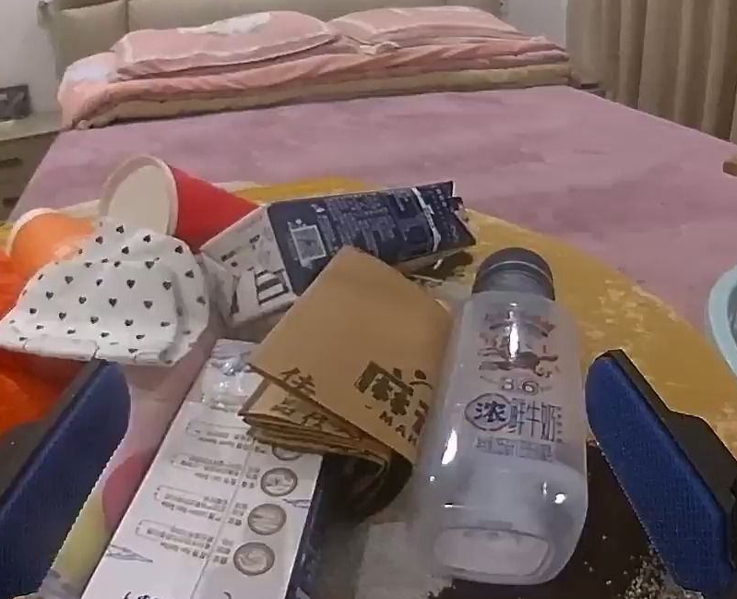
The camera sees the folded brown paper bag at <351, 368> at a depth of 170 mm.
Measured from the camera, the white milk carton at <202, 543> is 142 mm away.
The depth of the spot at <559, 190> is 938 mm.
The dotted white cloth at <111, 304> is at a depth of 202 mm.
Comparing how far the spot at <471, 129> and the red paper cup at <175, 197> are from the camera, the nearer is the red paper cup at <175, 197>.
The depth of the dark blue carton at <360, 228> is 225 mm.
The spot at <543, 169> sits 1031 mm from the camera.
